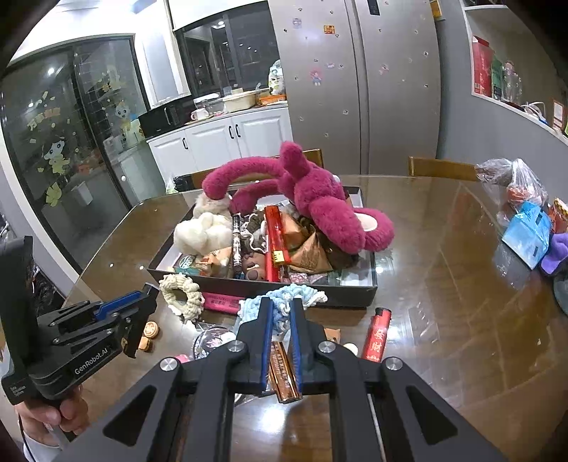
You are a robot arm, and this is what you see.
How much further from the lens than the blue crocheted scrunchie at (284, 297) is the red lighter at (376, 334)?
Approx. 0.068 m.
Which lies at a shorter distance from the camera: the spot at pixel (452, 191) or the spot at pixel (185, 236)?
The spot at pixel (185, 236).
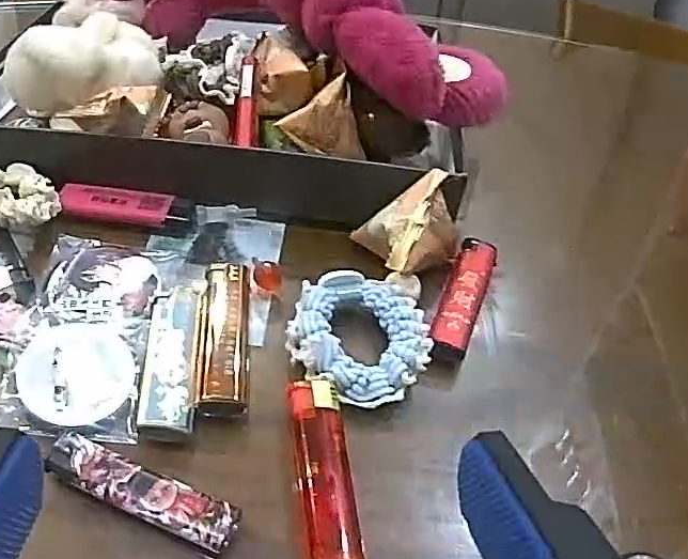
How much further from the lens than the red lighter at (324, 485) is the pink plush toy at (344, 19)?
Approx. 0.122 m.
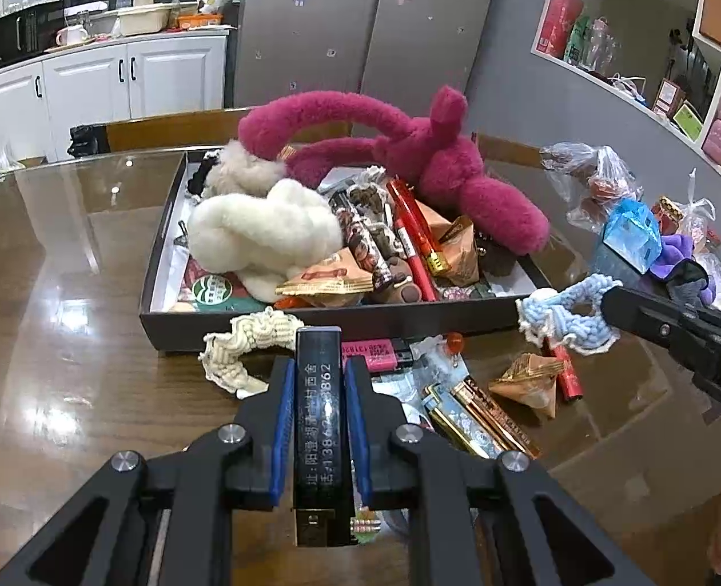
How much further from the lens than the black lighter at (318, 424) is the pink plush toy at (444, 172)?
Approx. 0.160 m.
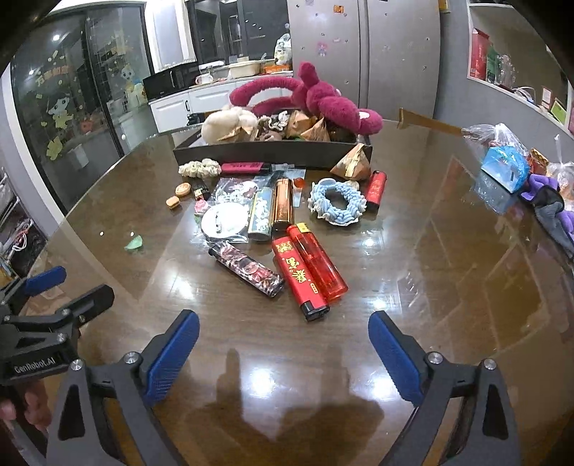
How much further from the lens than the spot at pixel (137, 359) is the spot at pixel (433, 115)?
Approx. 0.947 m.
